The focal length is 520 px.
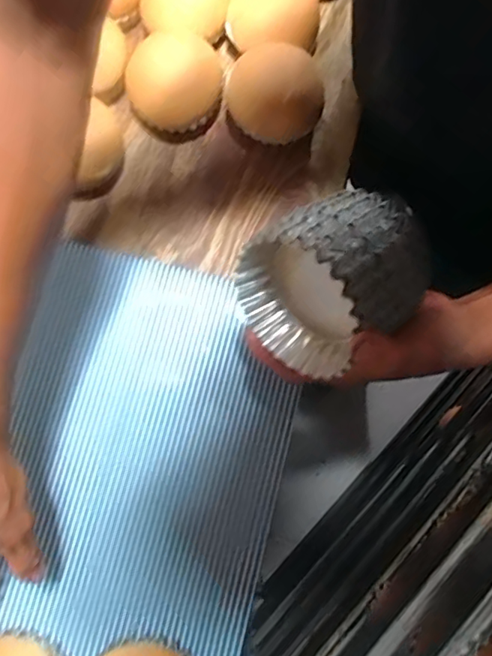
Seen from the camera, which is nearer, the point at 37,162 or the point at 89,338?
the point at 37,162

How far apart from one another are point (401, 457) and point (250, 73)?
693 millimetres

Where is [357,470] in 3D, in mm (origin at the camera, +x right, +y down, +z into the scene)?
(244, 313, 1143)

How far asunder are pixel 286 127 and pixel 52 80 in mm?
270

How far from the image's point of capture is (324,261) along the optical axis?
0.962ft

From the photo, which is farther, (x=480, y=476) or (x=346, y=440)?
(x=346, y=440)

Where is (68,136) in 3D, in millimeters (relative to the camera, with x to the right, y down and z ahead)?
(-95, -102, 279)

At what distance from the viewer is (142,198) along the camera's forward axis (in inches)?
20.23

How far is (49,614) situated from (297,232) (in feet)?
1.146

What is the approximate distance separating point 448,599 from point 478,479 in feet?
0.557

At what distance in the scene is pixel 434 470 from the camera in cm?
71.4

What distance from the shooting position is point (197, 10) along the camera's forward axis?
52.8cm

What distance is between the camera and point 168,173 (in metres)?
0.520

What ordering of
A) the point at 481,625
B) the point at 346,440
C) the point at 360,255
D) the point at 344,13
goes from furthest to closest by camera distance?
the point at 346,440
the point at 344,13
the point at 481,625
the point at 360,255

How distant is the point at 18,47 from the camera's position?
0.241 metres

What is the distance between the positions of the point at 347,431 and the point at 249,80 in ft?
2.678

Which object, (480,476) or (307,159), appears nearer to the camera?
(307,159)

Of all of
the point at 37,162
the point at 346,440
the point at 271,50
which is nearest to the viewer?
the point at 37,162

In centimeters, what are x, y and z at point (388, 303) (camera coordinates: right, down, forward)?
(8.7, -1.5, 31.8)

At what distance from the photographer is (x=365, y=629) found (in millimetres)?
559

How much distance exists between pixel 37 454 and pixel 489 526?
0.420m

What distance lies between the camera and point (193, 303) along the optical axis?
0.474 metres

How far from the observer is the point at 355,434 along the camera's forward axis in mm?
1134
